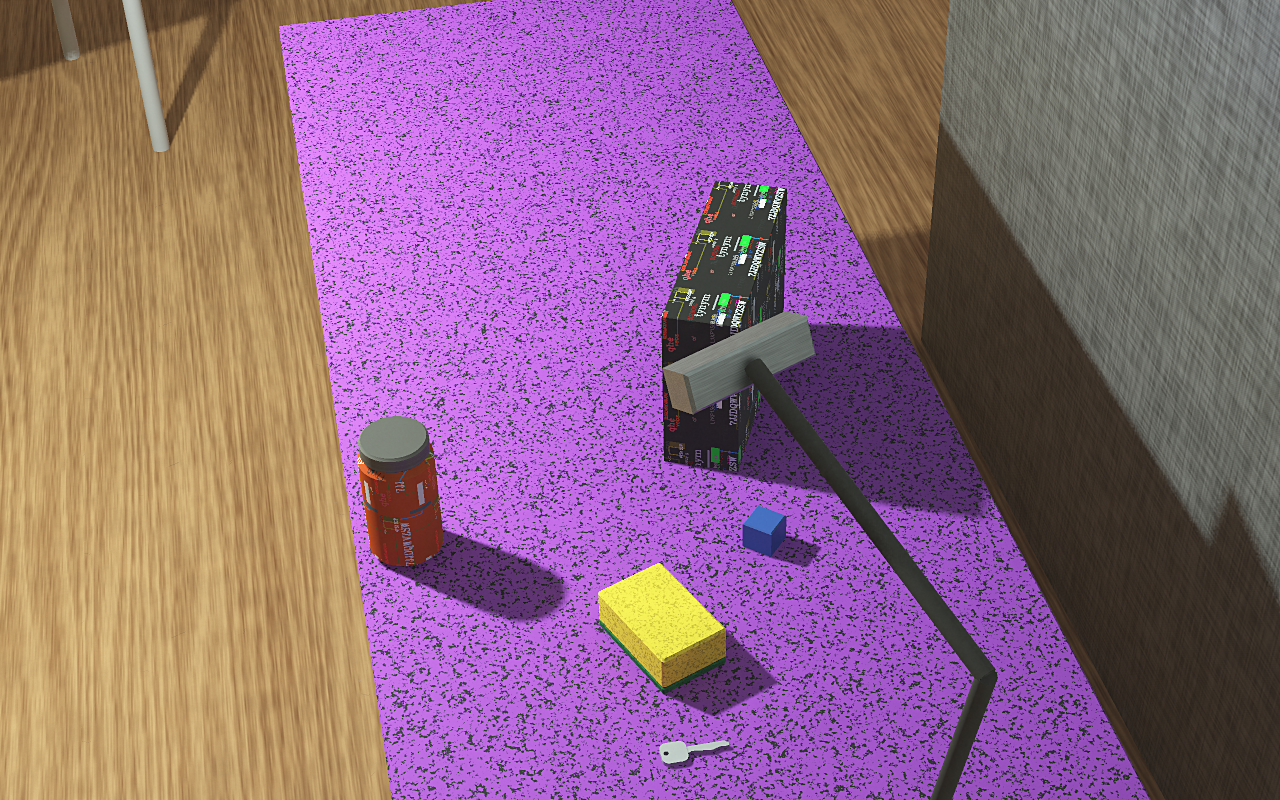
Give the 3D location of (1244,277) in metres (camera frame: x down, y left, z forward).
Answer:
(-0.112, -0.553, 1.825)

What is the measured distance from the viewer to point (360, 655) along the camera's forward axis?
7.869 feet

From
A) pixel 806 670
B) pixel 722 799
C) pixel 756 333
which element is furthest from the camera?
pixel 806 670

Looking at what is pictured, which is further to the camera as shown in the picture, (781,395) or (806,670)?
(806,670)

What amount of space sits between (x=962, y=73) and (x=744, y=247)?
0.922 m

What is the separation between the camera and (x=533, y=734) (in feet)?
4.851

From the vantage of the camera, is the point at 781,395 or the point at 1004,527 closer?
the point at 781,395

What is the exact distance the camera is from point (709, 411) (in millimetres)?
1666

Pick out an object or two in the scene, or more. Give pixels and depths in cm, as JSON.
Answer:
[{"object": "jar", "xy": [400, 491], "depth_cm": 156.2}, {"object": "key", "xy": [682, 752], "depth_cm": 145.7}]

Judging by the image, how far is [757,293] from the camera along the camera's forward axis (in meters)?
1.671

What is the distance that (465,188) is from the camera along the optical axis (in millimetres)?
2054

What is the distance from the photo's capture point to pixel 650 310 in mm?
1884

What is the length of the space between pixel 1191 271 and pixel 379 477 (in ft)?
2.787

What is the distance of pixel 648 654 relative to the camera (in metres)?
1.501

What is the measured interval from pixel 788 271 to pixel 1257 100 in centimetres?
45.8

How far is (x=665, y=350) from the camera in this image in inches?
64.44

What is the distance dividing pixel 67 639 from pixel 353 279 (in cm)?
76.8

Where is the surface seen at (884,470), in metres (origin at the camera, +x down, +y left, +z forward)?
(0.060, -0.208, 1.699)
